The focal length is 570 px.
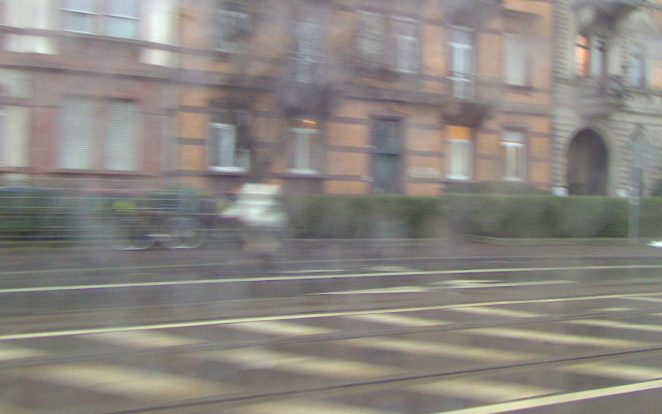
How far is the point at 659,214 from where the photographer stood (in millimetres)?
17261

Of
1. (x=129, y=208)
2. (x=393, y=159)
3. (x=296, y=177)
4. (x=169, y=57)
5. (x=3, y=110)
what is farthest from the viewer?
(x=393, y=159)

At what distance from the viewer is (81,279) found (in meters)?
12.7

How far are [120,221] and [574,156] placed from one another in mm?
21438

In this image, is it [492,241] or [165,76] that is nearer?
[492,241]

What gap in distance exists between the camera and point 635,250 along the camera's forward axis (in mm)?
14099

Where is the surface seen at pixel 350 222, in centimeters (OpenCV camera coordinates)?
(51, 36, 1439)

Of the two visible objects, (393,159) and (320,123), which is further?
(393,159)

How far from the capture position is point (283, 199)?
33.6 ft

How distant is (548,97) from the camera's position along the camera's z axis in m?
22.7

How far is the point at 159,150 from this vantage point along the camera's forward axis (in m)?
17.3

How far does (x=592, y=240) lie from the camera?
15.7 metres

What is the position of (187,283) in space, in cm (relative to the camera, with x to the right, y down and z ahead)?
(-332, 168, 1328)

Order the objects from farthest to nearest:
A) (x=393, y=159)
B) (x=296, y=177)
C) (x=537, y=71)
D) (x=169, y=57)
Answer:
(x=537, y=71) → (x=393, y=159) → (x=296, y=177) → (x=169, y=57)

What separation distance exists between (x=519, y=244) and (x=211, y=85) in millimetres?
10483

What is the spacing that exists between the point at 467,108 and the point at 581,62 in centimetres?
838

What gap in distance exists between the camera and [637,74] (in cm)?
2508

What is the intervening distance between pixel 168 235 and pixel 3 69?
24.4 feet

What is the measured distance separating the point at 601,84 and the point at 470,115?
5.68 m

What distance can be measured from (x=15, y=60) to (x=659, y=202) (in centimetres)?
1951

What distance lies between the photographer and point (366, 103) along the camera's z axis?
65.2 feet

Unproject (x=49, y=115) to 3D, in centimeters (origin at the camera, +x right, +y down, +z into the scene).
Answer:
(-794, -249, 1621)

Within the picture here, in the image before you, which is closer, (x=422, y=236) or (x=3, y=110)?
(x=422, y=236)
